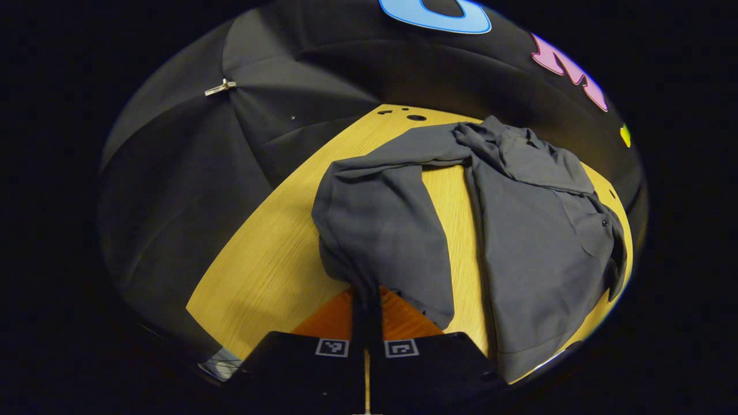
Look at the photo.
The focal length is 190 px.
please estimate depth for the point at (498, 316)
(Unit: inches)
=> About 4.2 in.
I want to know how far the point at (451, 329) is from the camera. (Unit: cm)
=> About 11.3 cm.
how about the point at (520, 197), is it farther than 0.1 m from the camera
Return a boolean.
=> True
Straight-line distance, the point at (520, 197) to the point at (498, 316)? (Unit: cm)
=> Somewhere around 19.1 cm.
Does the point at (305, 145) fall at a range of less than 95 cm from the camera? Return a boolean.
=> True
